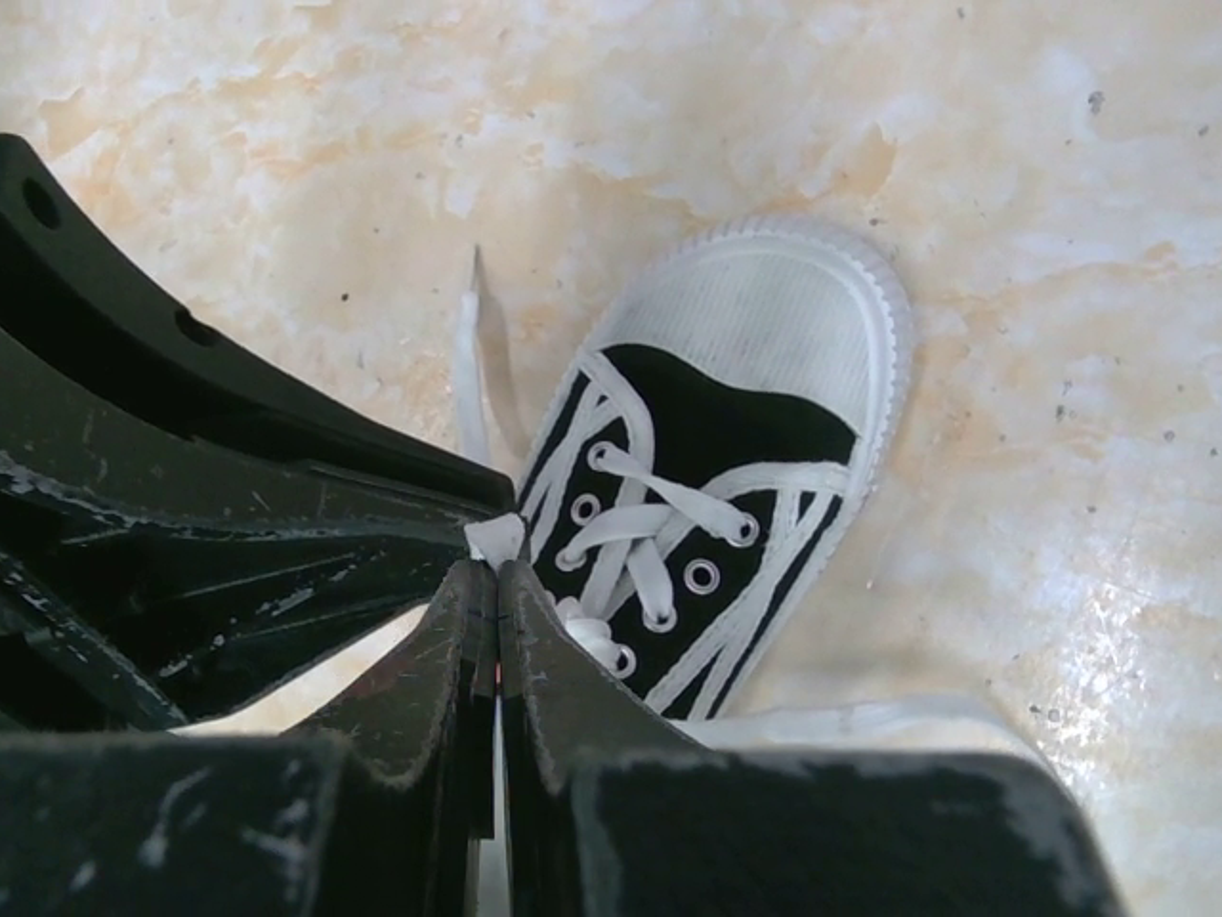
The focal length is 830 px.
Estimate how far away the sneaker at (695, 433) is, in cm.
22.3
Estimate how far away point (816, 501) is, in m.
0.205
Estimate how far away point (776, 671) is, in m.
0.253
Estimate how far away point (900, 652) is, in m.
0.238
